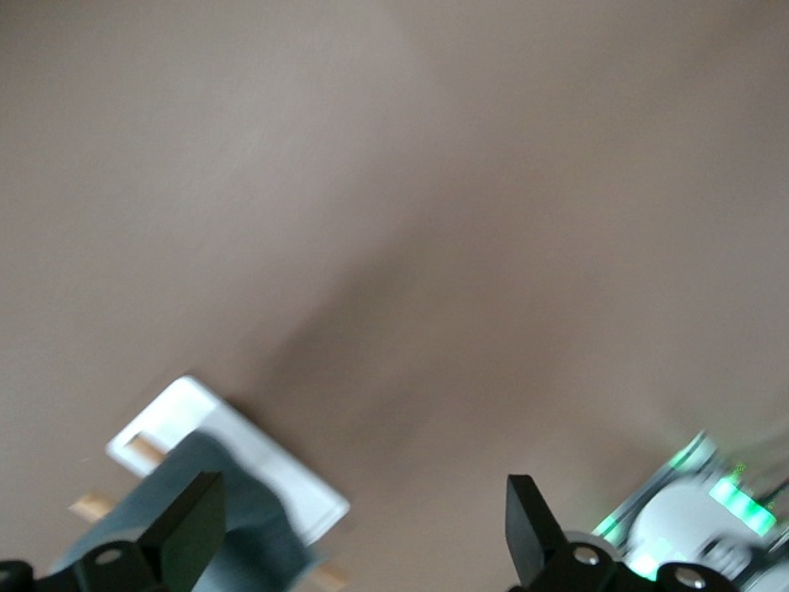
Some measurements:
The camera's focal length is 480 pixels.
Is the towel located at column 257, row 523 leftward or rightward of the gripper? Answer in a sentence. In this image, the towel located at column 257, row 523 sits on the gripper's left.
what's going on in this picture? a robot gripper's dark fingers are over a plain brownish surface, with a blue-grey cloth draped on a wooden and white stand on one side and a device with glowing green lights on the other.
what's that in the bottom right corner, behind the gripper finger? a white and grey device with green lights
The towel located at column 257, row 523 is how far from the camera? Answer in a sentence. The range from the camera to the towel located at column 257, row 523 is 10 in.
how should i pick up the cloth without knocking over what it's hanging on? pinch a loose part of the fabric and lift it gently off the wooden bar.
